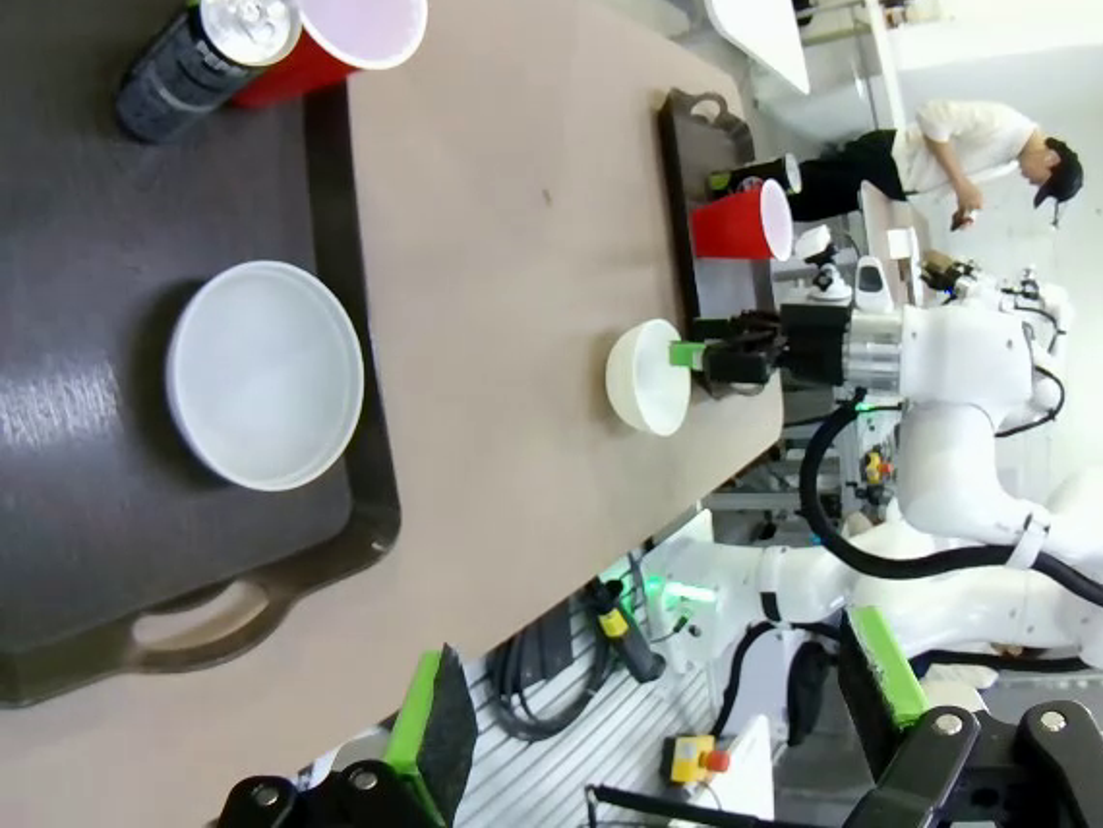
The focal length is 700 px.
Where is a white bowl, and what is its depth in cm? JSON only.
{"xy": [264, 354], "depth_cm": 36.1}
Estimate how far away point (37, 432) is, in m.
0.254
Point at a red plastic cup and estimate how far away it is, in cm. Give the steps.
Position in the image: (742, 227)
Edges: (689, 220), (792, 220)
Size in the image = 792 - 689 = 103 px
Actual size ≈ 12.8 cm
Distance = focal length × actual size / size in the image = 700 × 12.8 / 103 = 87.0 cm
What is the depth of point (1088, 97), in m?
4.169
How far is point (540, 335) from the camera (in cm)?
61.9
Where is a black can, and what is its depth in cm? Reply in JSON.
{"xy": [238, 24], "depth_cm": 23.4}
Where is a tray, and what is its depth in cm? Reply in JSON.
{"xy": [122, 529], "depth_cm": 29.1}
